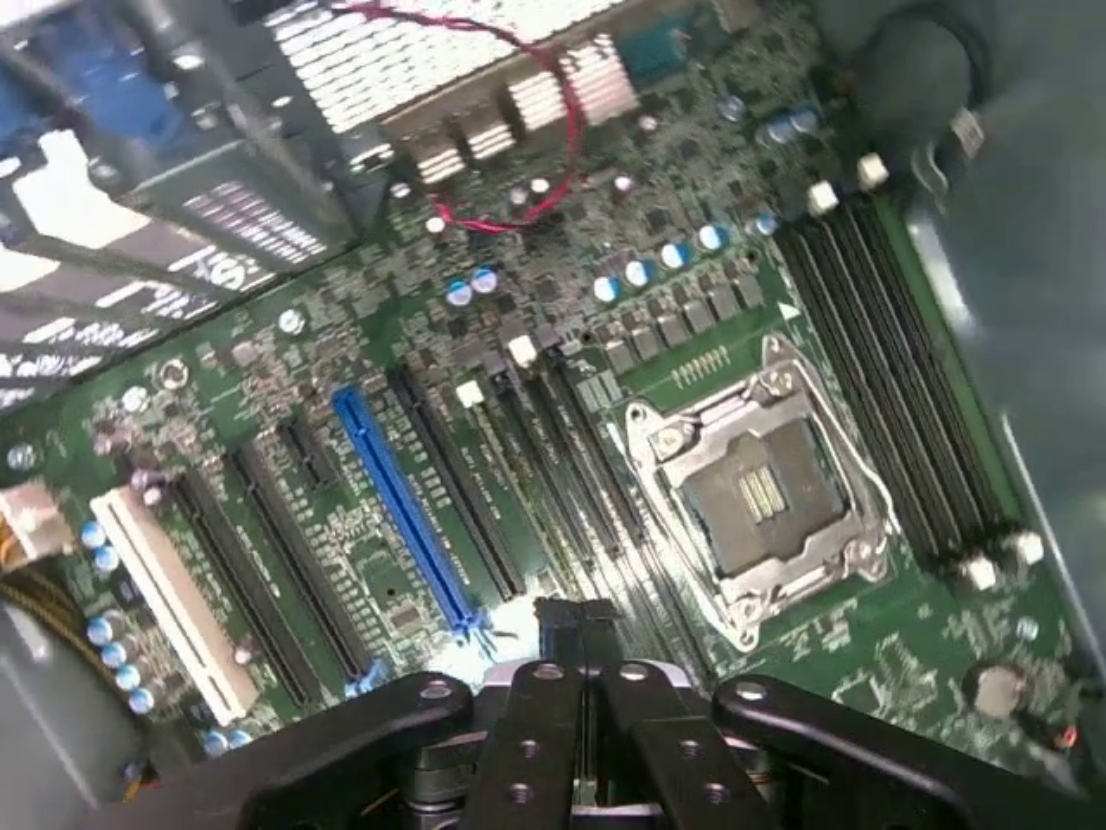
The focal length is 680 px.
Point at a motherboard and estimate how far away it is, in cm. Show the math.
Pixel: (681, 402)
Opposite edges: (125, 698), (956, 358)
Span in pixels = √((956 − 125)² + (698 − 358)²) = 898 px
Actual span ≈ 32.2 cm
Depth = focal length × actual span ÷ span in pixels = 680 × 32.2 ÷ 898 = 24.4 cm
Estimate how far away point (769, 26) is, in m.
0.240
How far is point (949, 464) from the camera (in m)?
0.253
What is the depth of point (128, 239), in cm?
14.5
